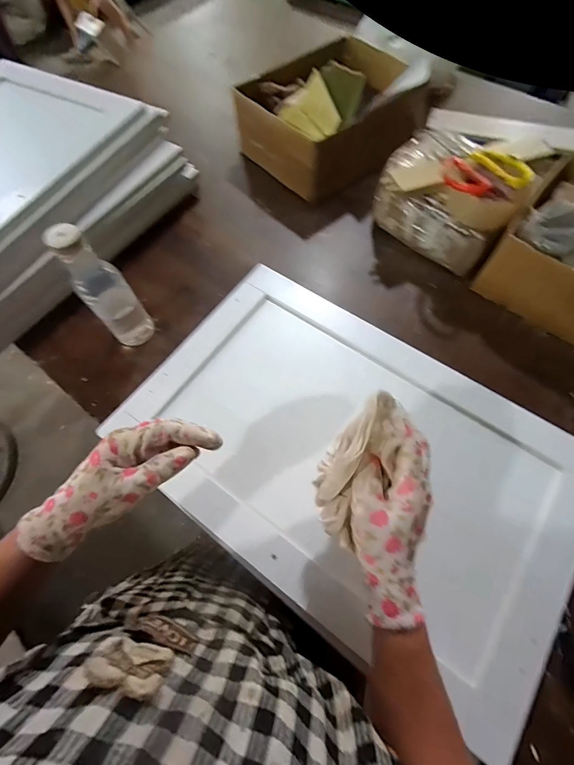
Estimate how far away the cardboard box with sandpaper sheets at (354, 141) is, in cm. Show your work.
Opposite edges: (254, 162), (426, 83)
Actual size: about 37.8 cm
Size in pixels = sqrt((426 - 254)^2 + (162 - 83)^2) = 189 px
Focal length: about 340 px
Distance from the camera = focal length * actual size / size in pixels = 340 * 37.8 / 189 = 68.0 cm
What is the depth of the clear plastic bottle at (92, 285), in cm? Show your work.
Opposite edges: (48, 228), (149, 340)
Actual size: about 21.3 cm
Size in pixels = sqrt((149 - 48)^2 + (340 - 228)^2) = 151 px
Distance from the camera = focal length * actual size / size in pixels = 340 * 21.3 / 151 = 48.0 cm
